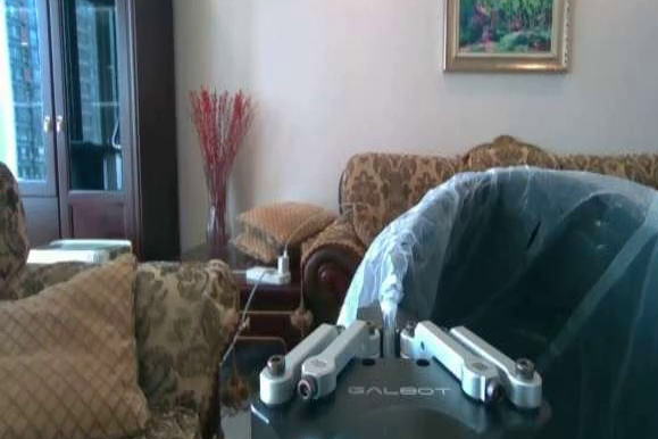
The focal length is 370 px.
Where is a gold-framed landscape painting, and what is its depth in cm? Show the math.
Position in the image: (508, 1)
Edges: (446, 1), (570, 3)
Span in the image = √((570 − 446)² + (3 − 1)²) = 124 px
Actual span ≈ 81.1 cm
Distance from the camera = focal length × actual span / span in the image = 370 × 81.1 / 124 = 242.0 cm
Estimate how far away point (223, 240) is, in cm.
228.8
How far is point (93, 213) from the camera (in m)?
2.120
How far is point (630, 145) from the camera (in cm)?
244.4
